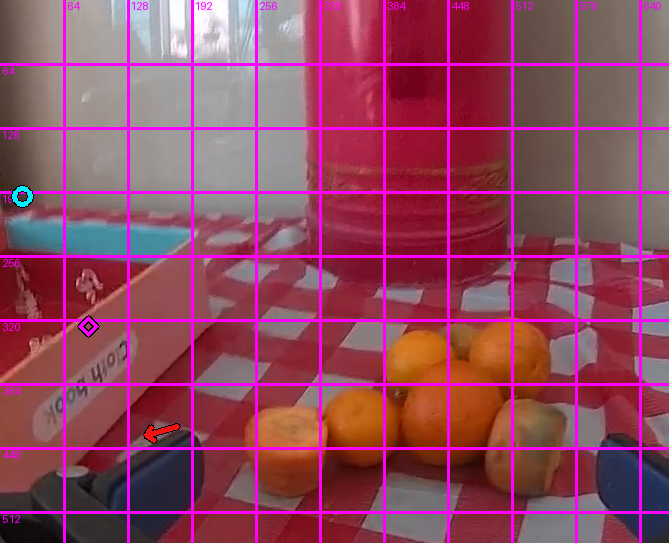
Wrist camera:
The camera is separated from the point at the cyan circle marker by 73 centimeters.
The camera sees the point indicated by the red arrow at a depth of 26 centimeters.
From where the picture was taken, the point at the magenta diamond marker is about 24 centimeters away.
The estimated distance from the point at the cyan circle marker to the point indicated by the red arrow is 60 centimeters.
